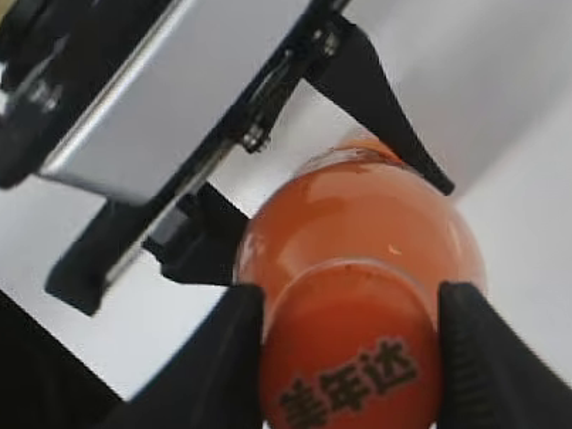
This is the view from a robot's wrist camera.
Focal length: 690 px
What's the z-distance of the orange cap near (349, 368) from the camera in centimeters? A rough figure will do. Don't use digits.
Answer:
Eleven centimetres
